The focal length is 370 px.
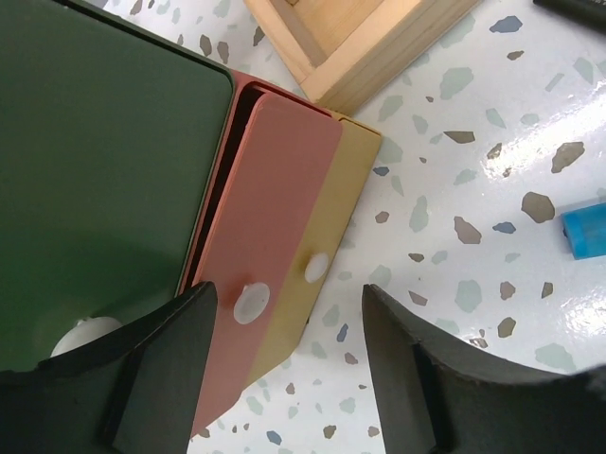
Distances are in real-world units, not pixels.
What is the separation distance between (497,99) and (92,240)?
0.219m

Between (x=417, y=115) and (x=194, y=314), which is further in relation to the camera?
(x=417, y=115)

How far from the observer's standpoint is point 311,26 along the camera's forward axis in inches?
10.46

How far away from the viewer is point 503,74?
0.695 feet

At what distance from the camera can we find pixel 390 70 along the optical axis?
23.1 centimetres

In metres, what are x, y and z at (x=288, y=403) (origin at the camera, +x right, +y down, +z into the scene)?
(-0.017, 0.147, 0.311)

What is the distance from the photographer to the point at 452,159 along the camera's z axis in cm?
23.0

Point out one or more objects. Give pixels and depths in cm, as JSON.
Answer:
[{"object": "wooden rack", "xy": [360, 47], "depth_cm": 20.0}, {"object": "box", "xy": [95, 170], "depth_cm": 9.5}]

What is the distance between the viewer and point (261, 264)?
182 millimetres

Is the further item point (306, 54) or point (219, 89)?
point (306, 54)

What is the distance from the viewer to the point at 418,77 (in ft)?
0.774

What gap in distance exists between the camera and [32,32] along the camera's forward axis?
72 mm

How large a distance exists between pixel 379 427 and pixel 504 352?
0.356 ft

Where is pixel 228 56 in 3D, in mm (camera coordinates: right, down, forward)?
(-68, -148, 312)

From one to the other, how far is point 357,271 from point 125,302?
17.6 cm

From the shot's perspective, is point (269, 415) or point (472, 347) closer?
point (472, 347)

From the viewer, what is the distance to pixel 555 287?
0.207 metres
